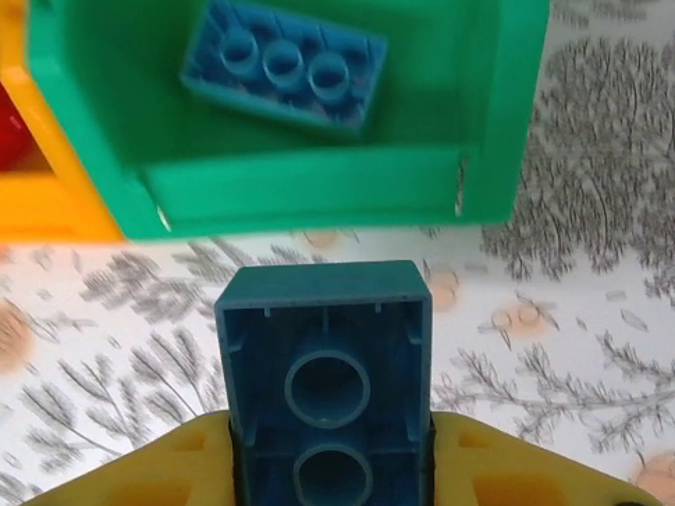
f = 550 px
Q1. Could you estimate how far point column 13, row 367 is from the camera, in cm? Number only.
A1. 21.5

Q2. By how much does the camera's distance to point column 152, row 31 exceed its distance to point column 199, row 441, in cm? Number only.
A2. 9.0

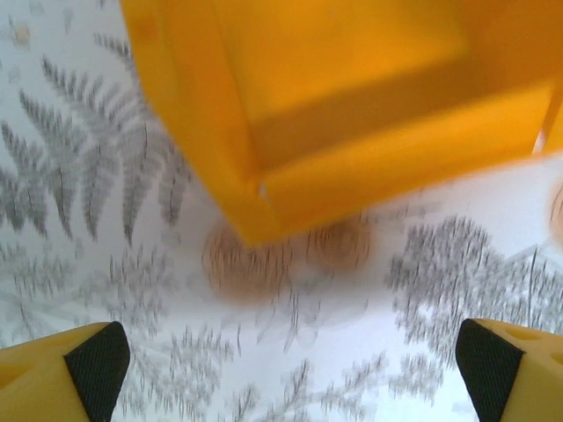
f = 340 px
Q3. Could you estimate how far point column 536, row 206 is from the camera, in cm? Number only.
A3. 14.0

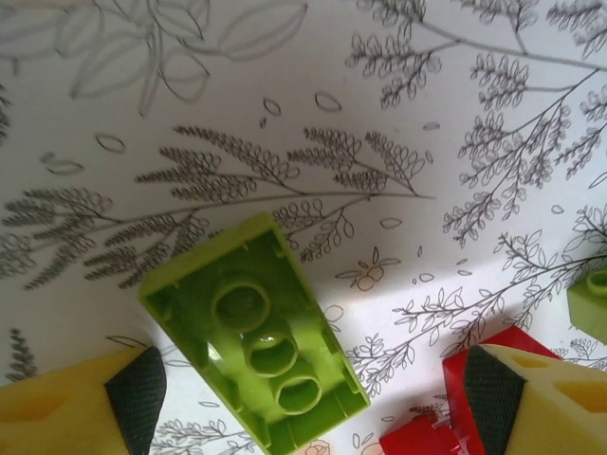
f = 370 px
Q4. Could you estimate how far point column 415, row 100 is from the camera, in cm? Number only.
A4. 9.2

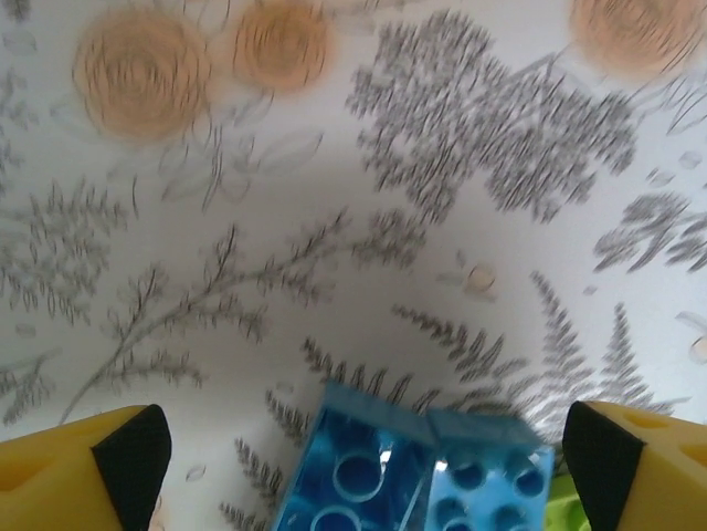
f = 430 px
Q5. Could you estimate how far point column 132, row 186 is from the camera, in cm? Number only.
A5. 12.7

